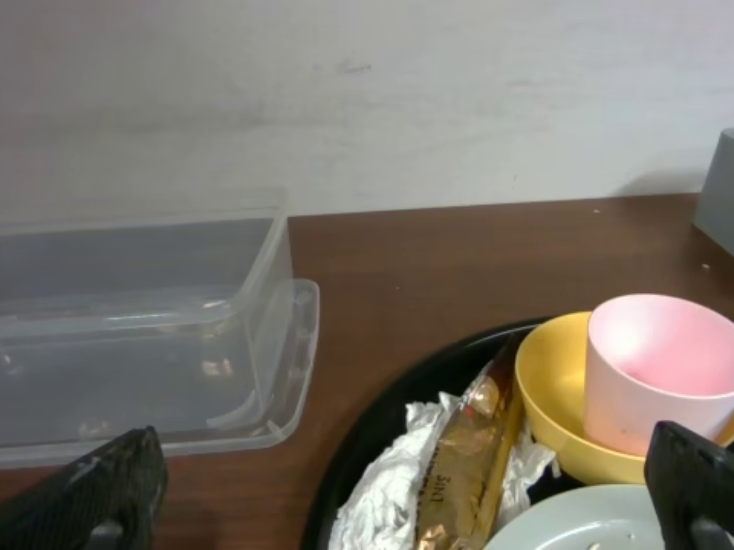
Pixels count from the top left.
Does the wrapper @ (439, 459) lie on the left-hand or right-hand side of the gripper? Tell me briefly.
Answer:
Looks like right.
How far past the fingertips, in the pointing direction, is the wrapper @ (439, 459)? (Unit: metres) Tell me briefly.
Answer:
About 0.121m, forward only.
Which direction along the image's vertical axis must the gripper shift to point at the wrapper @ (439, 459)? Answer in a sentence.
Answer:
I'd say down.
